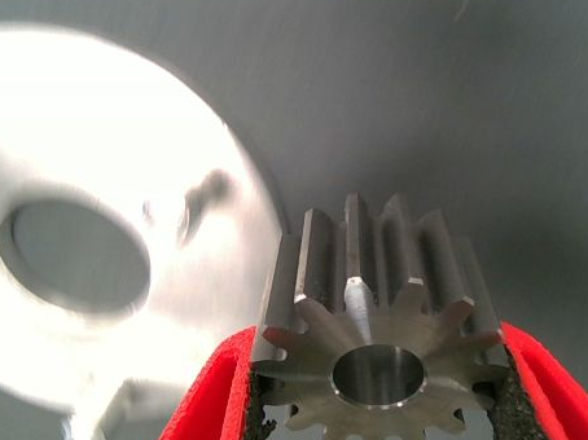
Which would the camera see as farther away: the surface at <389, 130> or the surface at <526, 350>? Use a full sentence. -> Of the surface at <389, 130> and the surface at <526, 350>, the camera is farther from the surface at <389, 130>.
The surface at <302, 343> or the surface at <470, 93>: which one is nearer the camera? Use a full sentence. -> Comparing the surface at <302, 343> and the surface at <470, 93>, the smaller distance from the camera belongs to the surface at <302, 343>.
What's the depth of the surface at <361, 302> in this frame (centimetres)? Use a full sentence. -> The surface at <361, 302> has a depth from the camera of 7.4 cm.
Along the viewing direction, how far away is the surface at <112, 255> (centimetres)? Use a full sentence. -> The surface at <112, 255> has a depth from the camera of 17.0 cm.
